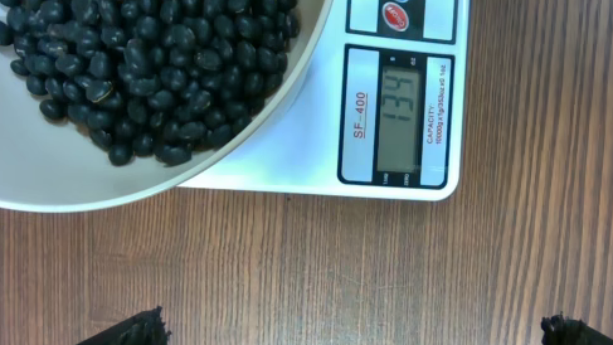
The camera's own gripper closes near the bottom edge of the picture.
Should the hand be moved left or right to match up with the display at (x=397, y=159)? Tell me briefly.
I'd say right.
Does the white bowl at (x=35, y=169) appear on the left or right relative to the tool tip? Tell me briefly.
Looks like left.
Does the scale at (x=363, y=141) lie closer than 0.3 metres to the tips of the claw? Reply YES or NO.
YES
What's the along-axis gap between the gripper tips and the white bowl? [meters] Tell me briefly.
Roughly 0.062 metres ahead of the tips.
How far forward must the end effector still travel before its fingertips draw level with the display? [meters] Tell me briefly.
Roughly 0.118 metres.
To aim straight at the white bowl, how far up or down in the gripper's own frame should the gripper travel? [meters] Tell me briefly.
It's 0.016 metres up.
